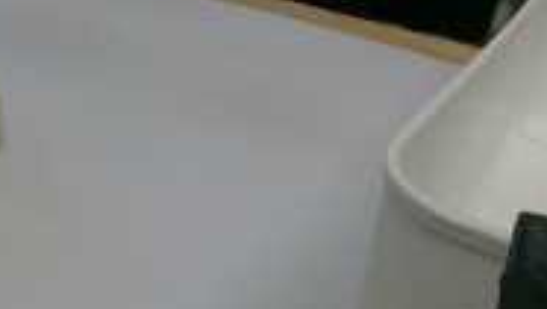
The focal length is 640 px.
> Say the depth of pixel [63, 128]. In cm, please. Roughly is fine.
Approximately 32cm
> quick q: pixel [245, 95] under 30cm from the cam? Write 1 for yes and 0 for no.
0
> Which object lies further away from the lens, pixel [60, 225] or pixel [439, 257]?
Pixel [60, 225]
